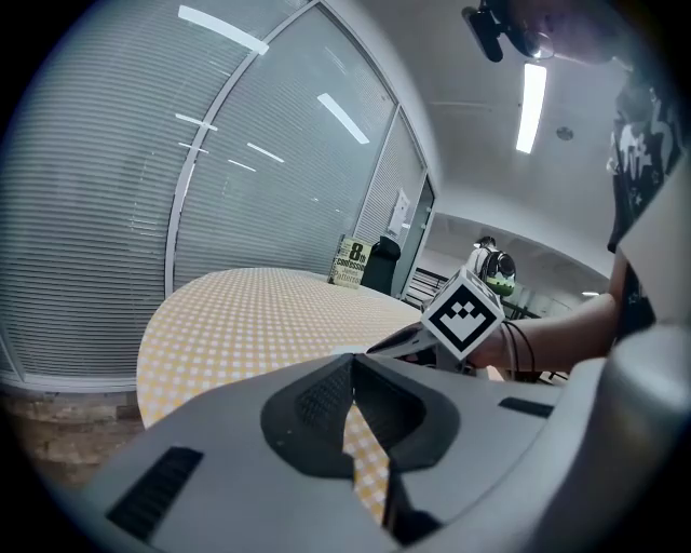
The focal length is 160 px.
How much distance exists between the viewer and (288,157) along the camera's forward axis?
68.4 cm

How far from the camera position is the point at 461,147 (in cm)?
216.7

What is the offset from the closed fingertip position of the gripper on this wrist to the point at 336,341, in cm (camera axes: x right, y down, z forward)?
(-3.2, 9.6, 23.9)

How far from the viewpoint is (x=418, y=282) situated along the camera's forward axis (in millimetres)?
3243

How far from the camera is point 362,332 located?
42.7 centimetres

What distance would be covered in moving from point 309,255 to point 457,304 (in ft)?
3.15

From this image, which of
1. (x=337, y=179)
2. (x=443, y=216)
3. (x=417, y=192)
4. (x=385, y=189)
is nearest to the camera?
(x=337, y=179)

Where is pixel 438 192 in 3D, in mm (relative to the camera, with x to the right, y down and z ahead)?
(1695, -1526, 2594)

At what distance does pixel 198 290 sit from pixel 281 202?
0.59m

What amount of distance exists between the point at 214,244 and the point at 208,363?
61.4 cm

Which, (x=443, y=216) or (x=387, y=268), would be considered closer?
(x=387, y=268)

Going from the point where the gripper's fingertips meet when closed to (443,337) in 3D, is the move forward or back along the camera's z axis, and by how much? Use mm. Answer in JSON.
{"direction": "forward", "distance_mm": 37}

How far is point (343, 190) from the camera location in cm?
103.9

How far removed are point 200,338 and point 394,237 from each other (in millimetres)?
1904

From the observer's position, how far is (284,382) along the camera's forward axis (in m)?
0.07

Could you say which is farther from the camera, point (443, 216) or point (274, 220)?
point (443, 216)

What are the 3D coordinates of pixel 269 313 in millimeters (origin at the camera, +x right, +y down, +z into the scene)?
(-189, 94, 368)

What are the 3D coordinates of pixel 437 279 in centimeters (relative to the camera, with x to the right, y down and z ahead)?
(179.2, 8.0, 298.1)

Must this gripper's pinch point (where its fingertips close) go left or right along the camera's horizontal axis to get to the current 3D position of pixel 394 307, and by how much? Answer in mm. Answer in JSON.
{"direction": "right", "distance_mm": 218}

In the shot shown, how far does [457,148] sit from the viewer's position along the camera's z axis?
224.4 centimetres

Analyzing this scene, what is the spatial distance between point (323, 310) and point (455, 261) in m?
3.68

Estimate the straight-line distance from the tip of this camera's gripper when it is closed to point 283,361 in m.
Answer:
0.20

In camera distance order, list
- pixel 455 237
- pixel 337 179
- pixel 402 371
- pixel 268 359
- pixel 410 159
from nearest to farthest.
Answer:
pixel 402 371
pixel 268 359
pixel 337 179
pixel 410 159
pixel 455 237

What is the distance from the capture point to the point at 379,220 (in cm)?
149.8

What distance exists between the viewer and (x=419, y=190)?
2.01m

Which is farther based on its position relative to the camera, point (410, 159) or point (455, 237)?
point (455, 237)

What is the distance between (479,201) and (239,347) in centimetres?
359.8
